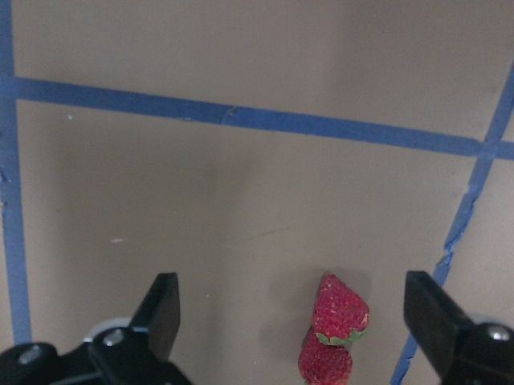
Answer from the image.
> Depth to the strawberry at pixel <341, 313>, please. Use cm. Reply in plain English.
The range from the camera to the strawberry at pixel <341, 313> is 20.2 cm.
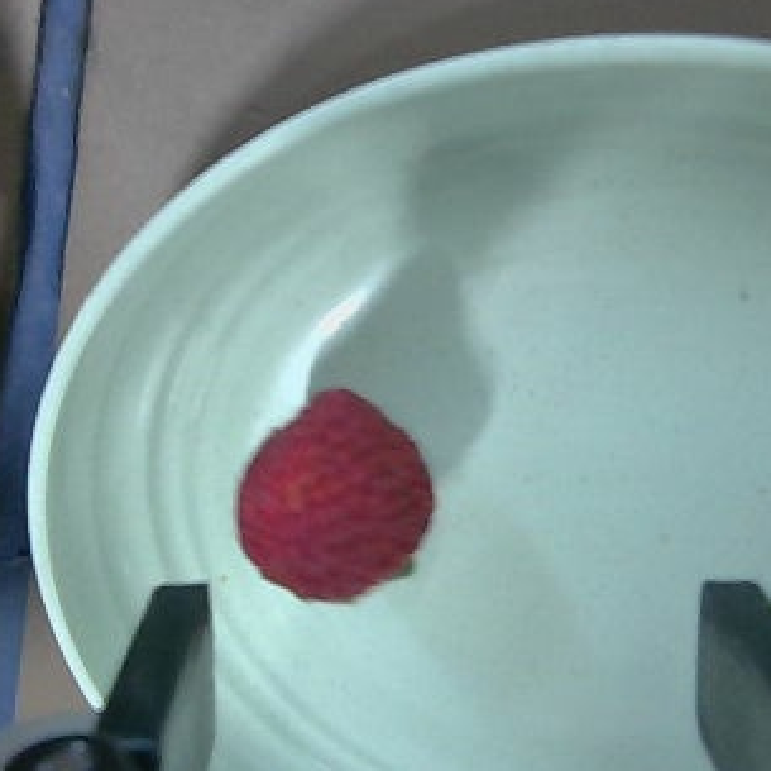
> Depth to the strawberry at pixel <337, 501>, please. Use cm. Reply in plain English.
The range from the camera to the strawberry at pixel <337, 501> is 17.9 cm.
